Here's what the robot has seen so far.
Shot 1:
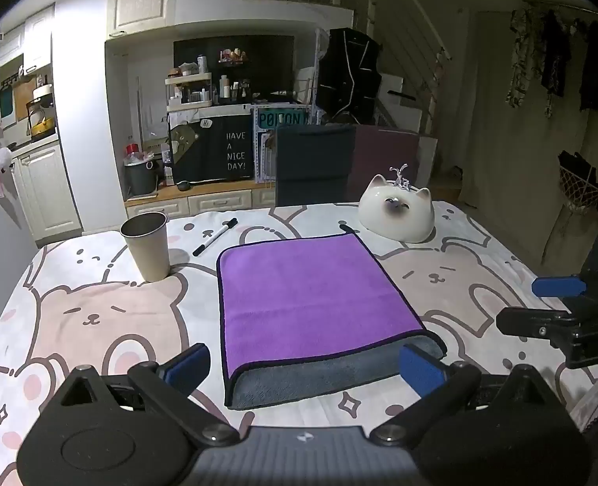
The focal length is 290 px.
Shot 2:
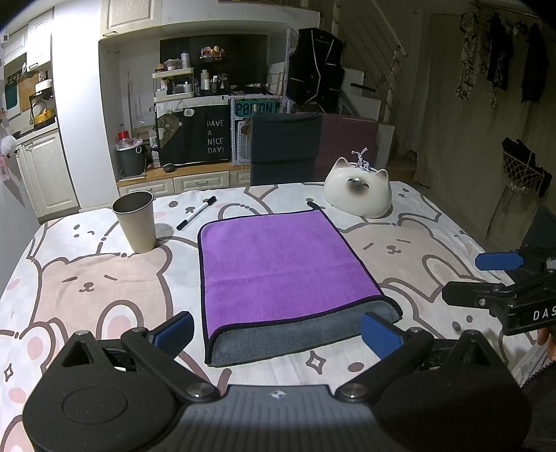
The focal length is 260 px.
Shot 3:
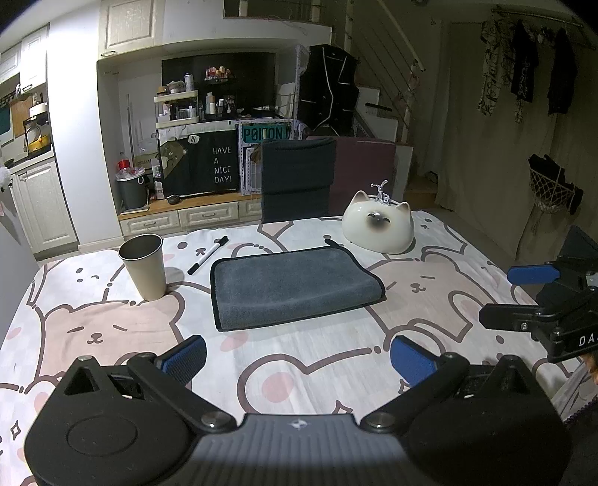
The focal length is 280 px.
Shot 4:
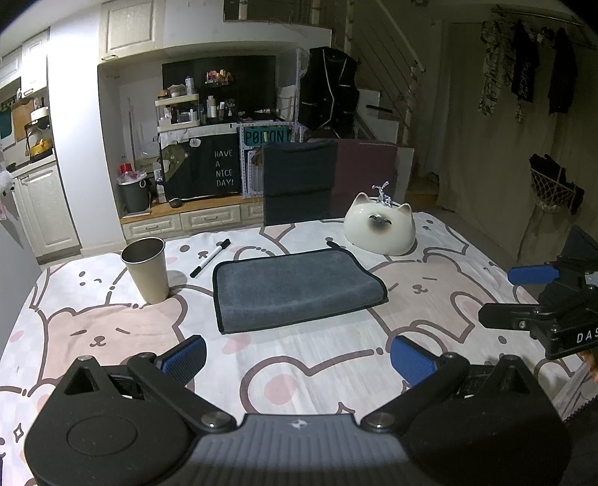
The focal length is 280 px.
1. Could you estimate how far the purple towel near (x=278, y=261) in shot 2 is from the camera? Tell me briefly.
1.5 feet from the camera.
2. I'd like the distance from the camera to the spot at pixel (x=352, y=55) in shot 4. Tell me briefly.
5.4 feet.
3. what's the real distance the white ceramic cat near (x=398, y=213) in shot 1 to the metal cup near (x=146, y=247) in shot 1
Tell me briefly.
Around 1.6 feet.
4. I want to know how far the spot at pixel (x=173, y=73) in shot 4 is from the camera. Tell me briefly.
About 5.5 feet from the camera.
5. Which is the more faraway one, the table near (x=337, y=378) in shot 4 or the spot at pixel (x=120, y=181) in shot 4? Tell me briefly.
Farther: the spot at pixel (x=120, y=181) in shot 4
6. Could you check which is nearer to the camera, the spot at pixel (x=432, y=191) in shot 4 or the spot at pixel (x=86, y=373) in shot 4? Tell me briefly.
The spot at pixel (x=86, y=373) in shot 4 is closest.
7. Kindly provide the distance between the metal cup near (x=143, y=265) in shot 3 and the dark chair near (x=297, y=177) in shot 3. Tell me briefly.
About 3.3 feet.
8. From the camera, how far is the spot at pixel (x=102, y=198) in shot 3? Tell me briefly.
It's 5.6 feet away.
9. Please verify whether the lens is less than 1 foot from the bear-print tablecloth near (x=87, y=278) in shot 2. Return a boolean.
False
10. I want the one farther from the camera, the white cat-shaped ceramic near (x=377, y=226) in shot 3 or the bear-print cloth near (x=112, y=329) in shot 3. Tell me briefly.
The white cat-shaped ceramic is farther.
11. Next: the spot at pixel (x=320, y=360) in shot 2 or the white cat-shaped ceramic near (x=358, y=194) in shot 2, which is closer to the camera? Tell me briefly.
The closer one is the spot at pixel (x=320, y=360) in shot 2.
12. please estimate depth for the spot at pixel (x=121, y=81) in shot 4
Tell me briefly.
I'd estimate 5.1 feet.
